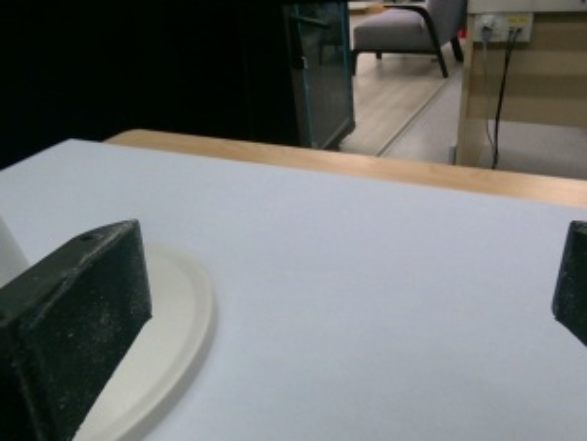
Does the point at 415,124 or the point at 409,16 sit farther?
the point at 409,16

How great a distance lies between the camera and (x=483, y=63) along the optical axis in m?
1.311

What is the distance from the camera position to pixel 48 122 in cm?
118.4

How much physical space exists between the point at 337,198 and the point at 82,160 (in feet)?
1.246

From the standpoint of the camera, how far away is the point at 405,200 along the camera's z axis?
0.387m

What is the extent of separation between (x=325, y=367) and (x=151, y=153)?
16.90 inches

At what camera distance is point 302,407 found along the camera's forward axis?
225 millimetres

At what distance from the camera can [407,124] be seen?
93.98 inches

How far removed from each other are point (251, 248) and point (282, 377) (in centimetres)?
13.7

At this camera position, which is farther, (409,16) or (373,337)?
(409,16)

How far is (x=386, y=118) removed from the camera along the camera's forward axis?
249.7 cm

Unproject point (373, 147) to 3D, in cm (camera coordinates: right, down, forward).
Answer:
(42.9, -39.0, 217.8)

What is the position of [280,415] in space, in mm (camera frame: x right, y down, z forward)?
(-7, 105, 224)

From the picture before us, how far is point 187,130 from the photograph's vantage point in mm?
1637

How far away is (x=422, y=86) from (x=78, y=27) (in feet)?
7.825

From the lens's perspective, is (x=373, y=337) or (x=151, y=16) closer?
(x=373, y=337)

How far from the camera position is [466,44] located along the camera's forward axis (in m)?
1.315

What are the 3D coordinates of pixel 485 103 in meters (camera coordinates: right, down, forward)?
(0.665, -0.405, 1.375)

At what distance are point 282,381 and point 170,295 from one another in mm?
111

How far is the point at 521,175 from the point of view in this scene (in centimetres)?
42.7

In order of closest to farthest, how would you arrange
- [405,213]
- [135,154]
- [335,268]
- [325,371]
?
1. [325,371]
2. [335,268]
3. [405,213]
4. [135,154]

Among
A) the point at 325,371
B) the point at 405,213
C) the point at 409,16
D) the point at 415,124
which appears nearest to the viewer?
the point at 325,371

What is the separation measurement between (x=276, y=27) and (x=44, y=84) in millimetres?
735
